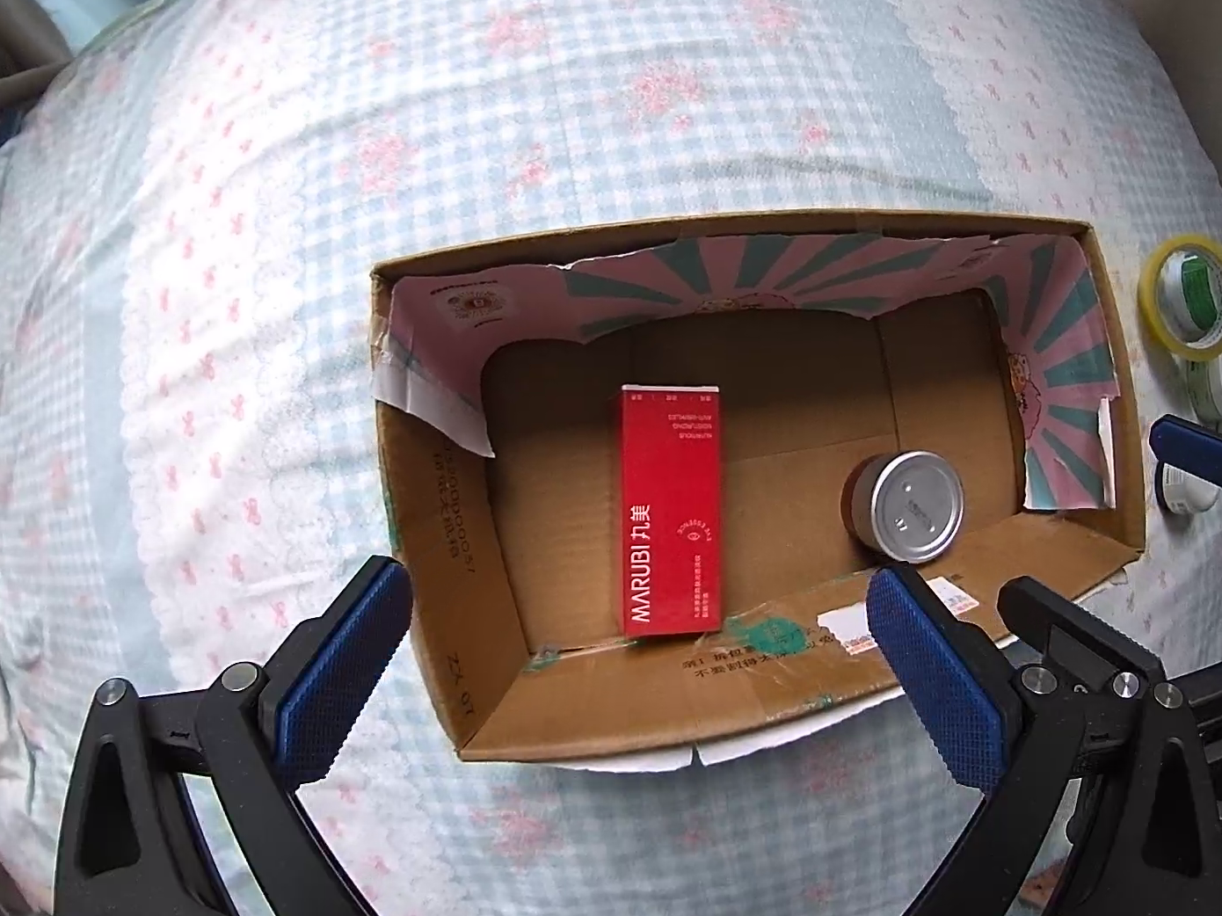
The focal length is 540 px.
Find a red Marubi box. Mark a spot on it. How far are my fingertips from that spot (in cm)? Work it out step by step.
Where the fingertips would meet: at (640, 550), depth ≈ 13.1 cm
Red Marubi box: at (668, 425), depth ≈ 22.1 cm
Forward = object depth − fingertip depth = 22.1 − 13.1 = 9.0 cm
Right of the fingertips ≈ 1.1 cm
Down from the fingertips ≈ -2.8 cm
Straight-line distance = √(forward² + right² + down²) = √(9.0² + 1.1² + (-2.8)²) = 9.5 cm
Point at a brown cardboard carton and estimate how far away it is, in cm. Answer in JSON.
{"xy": [507, 540], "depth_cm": 24.8}
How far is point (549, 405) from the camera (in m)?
0.255
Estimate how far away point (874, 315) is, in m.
0.264
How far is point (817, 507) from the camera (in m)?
0.261
